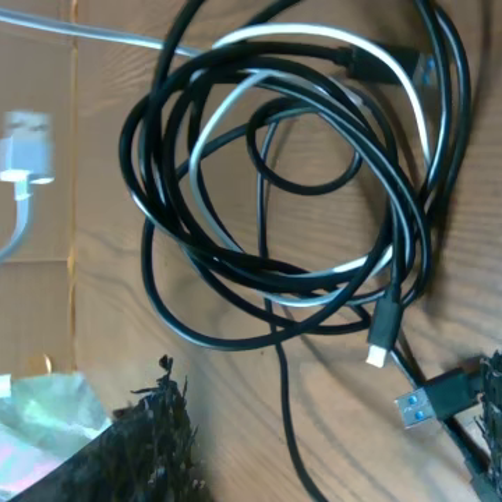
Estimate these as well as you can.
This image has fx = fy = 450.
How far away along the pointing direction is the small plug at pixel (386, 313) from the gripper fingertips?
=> approximately 3.3 in
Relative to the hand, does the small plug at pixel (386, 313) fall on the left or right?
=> right
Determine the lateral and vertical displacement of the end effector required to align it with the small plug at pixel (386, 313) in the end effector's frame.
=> right 1.0 in; down 1.1 in
